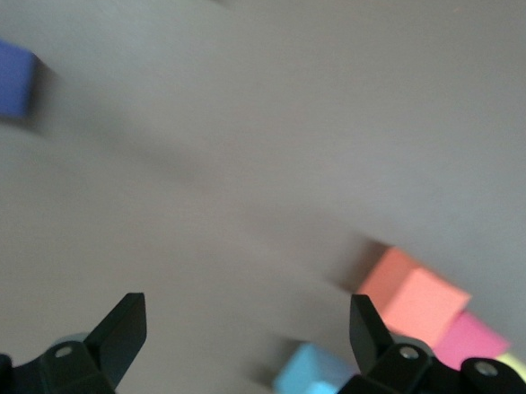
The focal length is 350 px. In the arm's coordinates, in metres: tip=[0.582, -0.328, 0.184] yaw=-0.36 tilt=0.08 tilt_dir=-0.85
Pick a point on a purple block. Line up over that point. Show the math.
Purple block: pixel (6, 64)
Spot straight below the gripper: (246, 220)
Offset right in the picture ≈ -0.195 m
Offset up in the picture ≈ 0.148 m
Picture right, in the arm's axes = (cos(yaw), sin(yaw)) = (cos(-0.36), sin(-0.36)) = (0.936, -0.352)
Picture up, in the arm's axes = (-sin(yaw), cos(yaw)) = (0.352, 0.936)
Move = offset right × picture right + offset up × picture up = -0.195 × (0.936, -0.352) + 0.148 × (0.352, 0.936) = (-0.130, 0.207) m
Goal = tip + move = (0.582, -0.328) + (-0.130, 0.207) = (0.452, -0.121) m
Length of the move = √((-0.130)² + 0.207²) = 0.244 m
Lined up already (within 0.02 m)? 0.244 ≥ 0.02, so no
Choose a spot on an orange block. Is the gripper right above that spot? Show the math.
Orange block: pixel (416, 303)
Spot straight below the gripper: (246, 220)
Offset right in the picture ≈ 0.149 m
Offset up in the picture ≈ -0.067 m
Picture right, in the arm's axes = (cos(yaw), sin(yaw)) = (cos(-0.36), sin(-0.36)) = (0.936, -0.352)
Picture up, in the arm's axes = (-sin(yaw), cos(yaw)) = (0.352, 0.936)
Move = offset right × picture right + offset up × picture up = 0.149 × (0.936, -0.352) + (-0.067) × (0.352, 0.936) = (0.116, -0.115) m
Goal = tip + move = (0.582, -0.328) + (0.116, -0.115) = (0.698, -0.443) m
Length of the move = √(0.116² + (-0.115)²) = 0.163 m
Lined up (within 0.02 m)? 0.163 ≥ 0.02, so no
